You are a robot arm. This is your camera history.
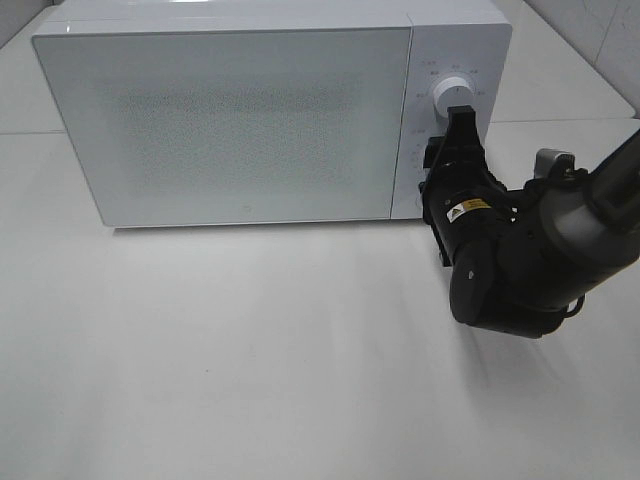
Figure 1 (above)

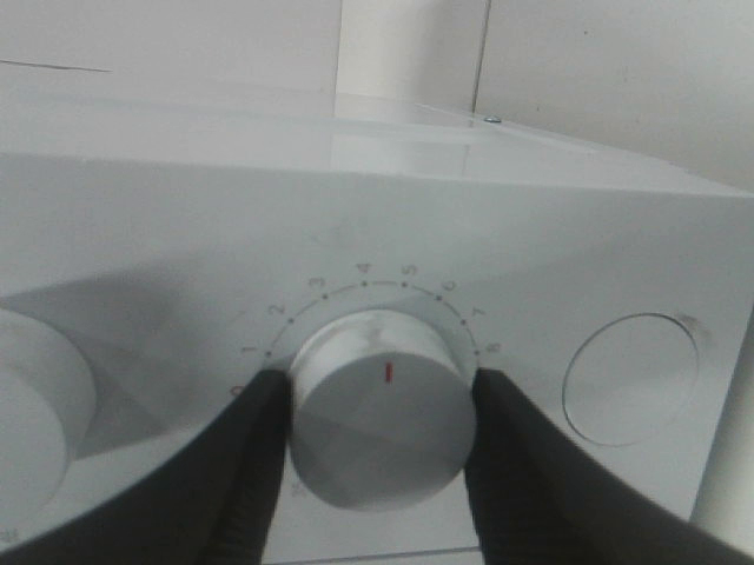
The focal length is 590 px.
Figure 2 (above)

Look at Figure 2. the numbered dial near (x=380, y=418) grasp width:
3.4 centimeters
